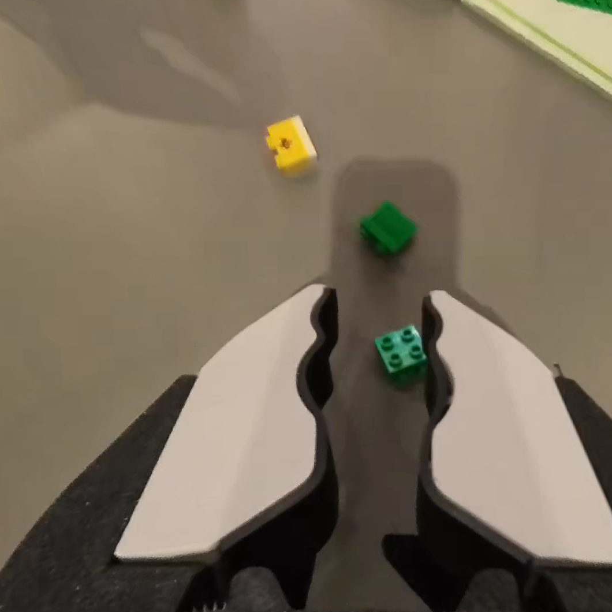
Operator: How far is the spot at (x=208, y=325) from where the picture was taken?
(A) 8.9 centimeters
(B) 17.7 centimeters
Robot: B
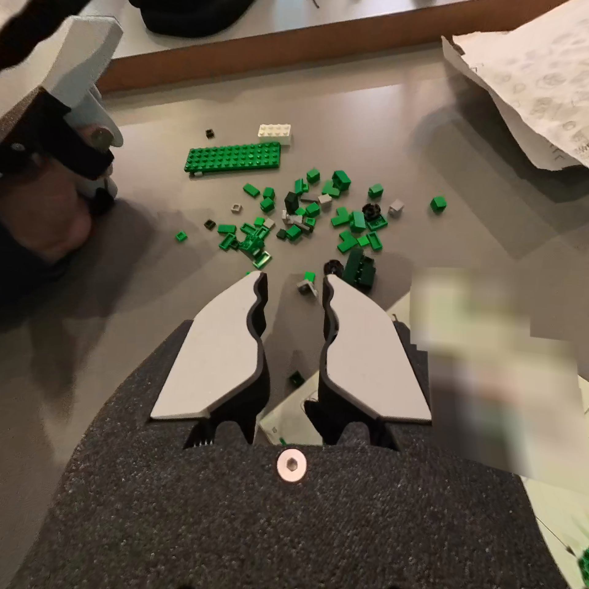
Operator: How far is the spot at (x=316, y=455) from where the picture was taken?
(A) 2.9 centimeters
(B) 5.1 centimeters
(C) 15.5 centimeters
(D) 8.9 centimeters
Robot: B
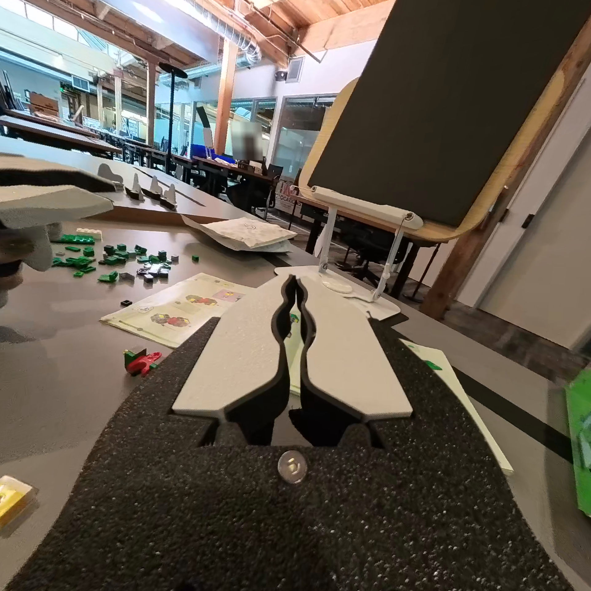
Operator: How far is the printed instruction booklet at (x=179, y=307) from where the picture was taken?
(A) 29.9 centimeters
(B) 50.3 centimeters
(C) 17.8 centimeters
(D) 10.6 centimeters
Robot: A
